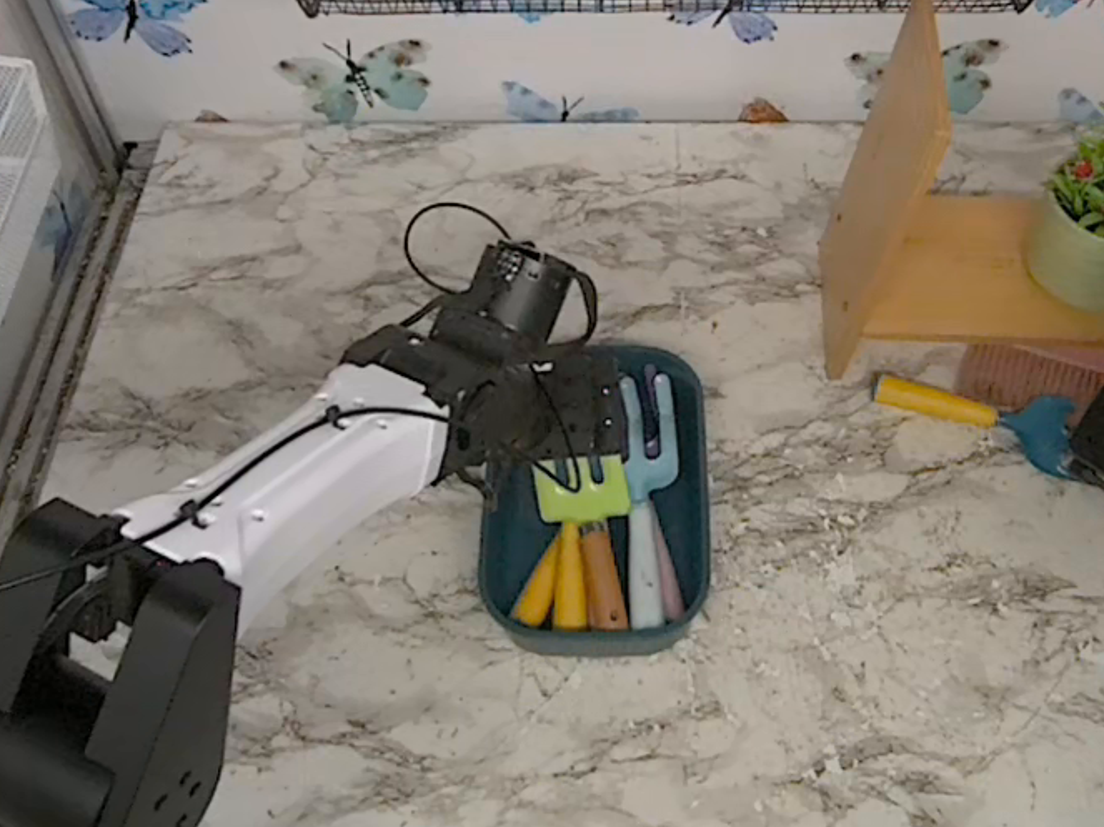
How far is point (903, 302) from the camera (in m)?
1.016
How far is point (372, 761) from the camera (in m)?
0.864
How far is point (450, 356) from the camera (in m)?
0.669
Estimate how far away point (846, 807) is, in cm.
84.9
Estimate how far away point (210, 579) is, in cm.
48.3
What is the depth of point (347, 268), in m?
1.136
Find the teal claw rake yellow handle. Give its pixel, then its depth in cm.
(570, 551), 92.0 cm
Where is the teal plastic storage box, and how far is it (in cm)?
(513, 531), 95.8 cm
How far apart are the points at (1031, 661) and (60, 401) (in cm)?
81.8
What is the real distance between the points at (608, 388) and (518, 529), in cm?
18.0
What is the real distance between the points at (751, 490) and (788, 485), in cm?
3.0
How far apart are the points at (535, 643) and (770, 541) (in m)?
0.196
